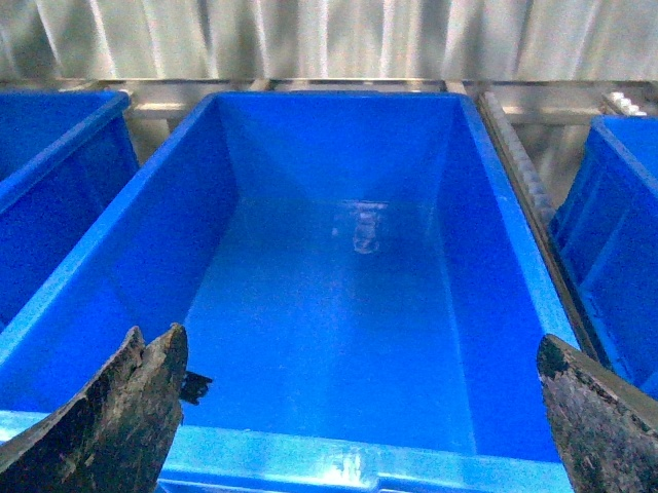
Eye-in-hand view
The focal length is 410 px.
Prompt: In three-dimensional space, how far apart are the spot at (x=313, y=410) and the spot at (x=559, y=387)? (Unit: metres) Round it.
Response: 0.33 m

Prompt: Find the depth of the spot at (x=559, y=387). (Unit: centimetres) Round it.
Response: 9 cm

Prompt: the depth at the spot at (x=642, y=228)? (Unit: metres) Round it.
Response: 0.37 m

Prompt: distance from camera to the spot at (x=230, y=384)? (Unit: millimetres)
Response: 412 mm

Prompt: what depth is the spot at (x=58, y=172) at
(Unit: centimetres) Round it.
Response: 45 cm

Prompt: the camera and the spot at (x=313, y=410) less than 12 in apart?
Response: No

